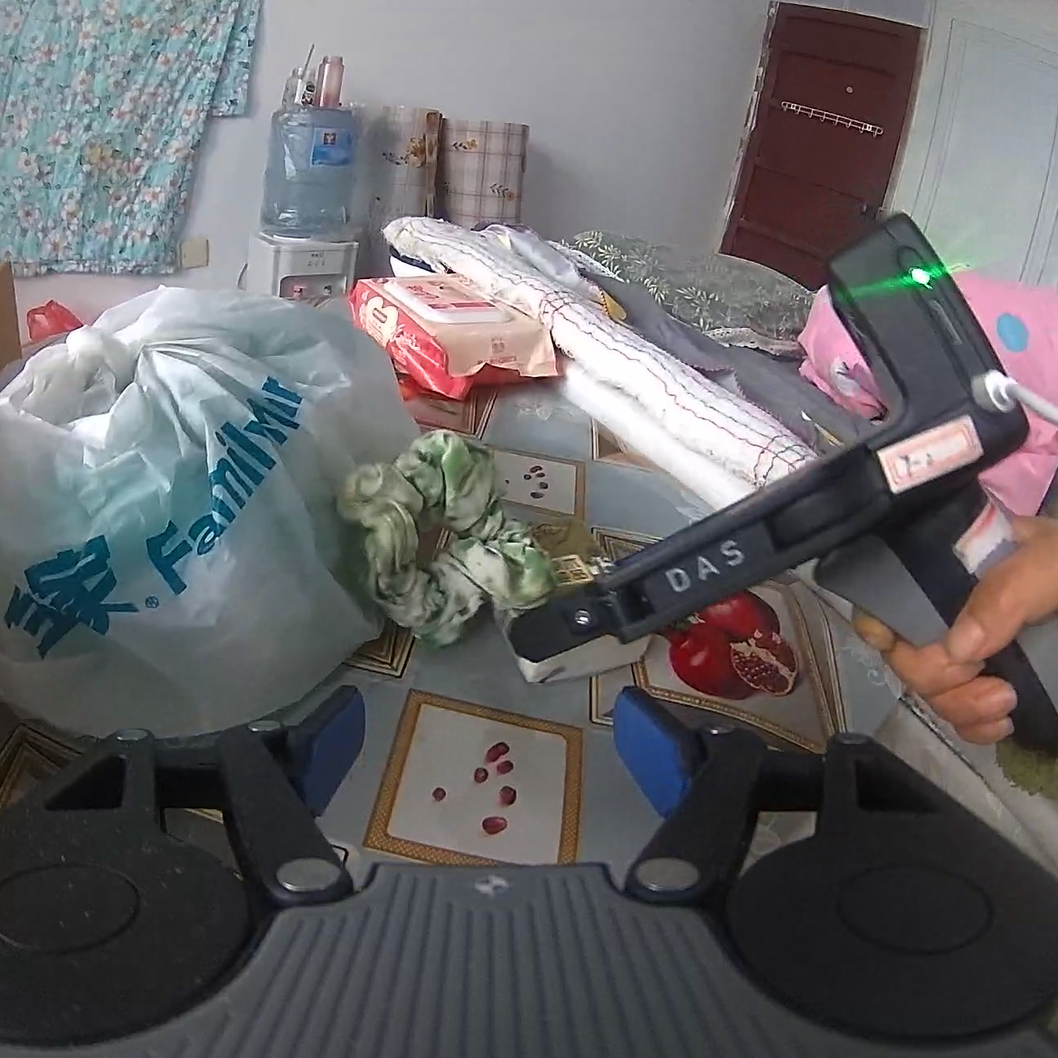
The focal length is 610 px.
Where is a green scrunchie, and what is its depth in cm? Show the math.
Location: (444, 479)
Edges: (366, 579), (501, 509)
Span in the image = √((501 - 366)² + (579 - 509)²) = 152 px
Actual span ≈ 6.3 cm
Distance = focal length · actual span / span in the image = 610 · 6.3 / 152 = 25.3 cm
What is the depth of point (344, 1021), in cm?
4.2
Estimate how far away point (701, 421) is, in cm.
39.5
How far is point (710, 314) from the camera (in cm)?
65.1
